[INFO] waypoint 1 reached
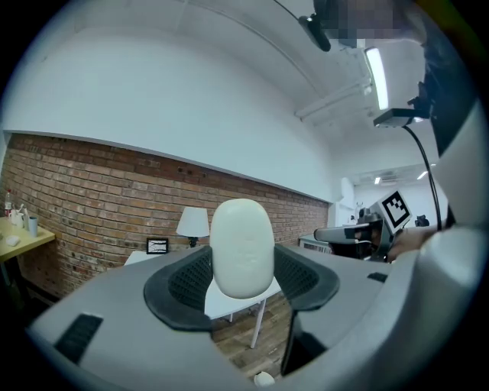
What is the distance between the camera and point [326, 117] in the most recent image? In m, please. 2.05
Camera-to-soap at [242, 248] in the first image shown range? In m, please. 0.09
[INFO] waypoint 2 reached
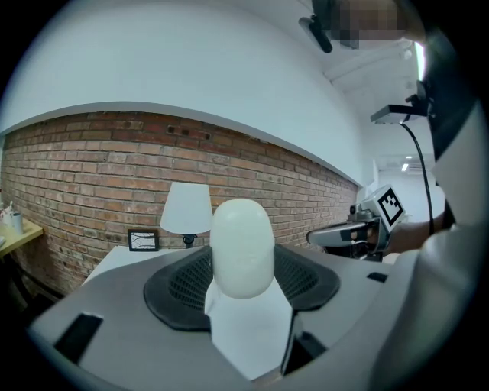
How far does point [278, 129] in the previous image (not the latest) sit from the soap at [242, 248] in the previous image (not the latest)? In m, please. 1.58
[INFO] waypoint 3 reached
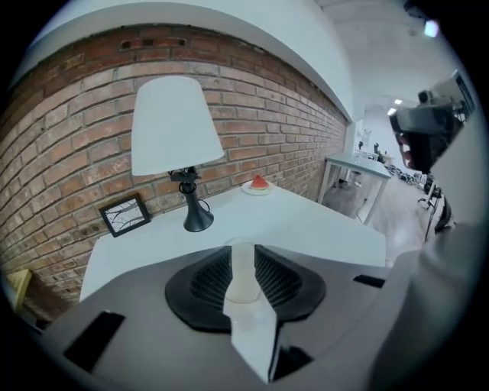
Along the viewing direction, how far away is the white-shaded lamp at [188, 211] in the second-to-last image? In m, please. 0.37
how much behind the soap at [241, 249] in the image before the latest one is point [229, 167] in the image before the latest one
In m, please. 0.55
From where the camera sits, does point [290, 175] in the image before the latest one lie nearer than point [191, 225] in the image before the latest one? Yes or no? No.
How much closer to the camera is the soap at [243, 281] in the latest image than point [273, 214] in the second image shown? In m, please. 0.62
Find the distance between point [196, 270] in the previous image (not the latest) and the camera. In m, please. 0.07
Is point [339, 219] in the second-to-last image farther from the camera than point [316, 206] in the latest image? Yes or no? Yes.
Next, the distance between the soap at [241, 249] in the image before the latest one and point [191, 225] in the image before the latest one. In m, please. 0.32
